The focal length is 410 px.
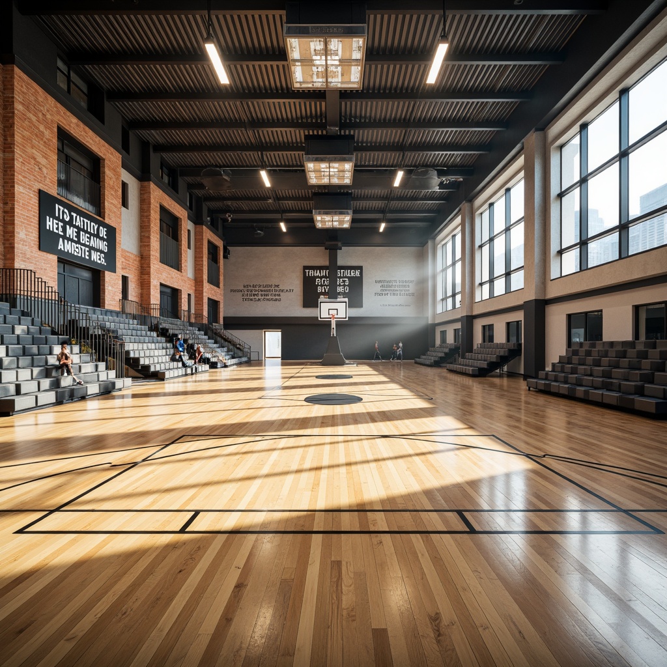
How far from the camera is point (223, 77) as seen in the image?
7.38 metres

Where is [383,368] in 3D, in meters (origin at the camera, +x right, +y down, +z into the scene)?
(2.06, 1.47, 16.83)

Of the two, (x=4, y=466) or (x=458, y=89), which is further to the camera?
(x=458, y=89)

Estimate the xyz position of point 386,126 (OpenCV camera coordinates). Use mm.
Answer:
(1575, -6136, 12055)

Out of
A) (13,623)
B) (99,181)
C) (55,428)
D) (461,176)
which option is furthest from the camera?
(461,176)

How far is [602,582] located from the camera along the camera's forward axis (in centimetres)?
197

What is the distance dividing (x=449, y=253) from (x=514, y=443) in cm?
1725

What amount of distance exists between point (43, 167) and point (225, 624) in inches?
442

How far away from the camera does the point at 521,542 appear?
7.68 feet

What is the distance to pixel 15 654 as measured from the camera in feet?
4.98

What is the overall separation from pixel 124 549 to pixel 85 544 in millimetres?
255

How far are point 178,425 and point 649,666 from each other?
533cm

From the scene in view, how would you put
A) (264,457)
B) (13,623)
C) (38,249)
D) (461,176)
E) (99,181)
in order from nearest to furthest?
(13,623) < (264,457) < (38,249) < (99,181) < (461,176)

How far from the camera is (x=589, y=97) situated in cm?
906

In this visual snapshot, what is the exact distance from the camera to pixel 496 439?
4746 mm

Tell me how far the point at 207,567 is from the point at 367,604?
2.79ft

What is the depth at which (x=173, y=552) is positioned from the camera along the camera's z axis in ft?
7.33

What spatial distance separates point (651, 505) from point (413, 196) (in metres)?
17.3

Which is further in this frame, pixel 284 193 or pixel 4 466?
pixel 284 193

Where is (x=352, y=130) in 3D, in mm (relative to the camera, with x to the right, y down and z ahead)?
(564, -6160, 12336)

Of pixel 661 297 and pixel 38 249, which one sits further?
pixel 38 249

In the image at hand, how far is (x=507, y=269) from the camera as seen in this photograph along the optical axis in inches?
546

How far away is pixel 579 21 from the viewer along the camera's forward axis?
8430mm
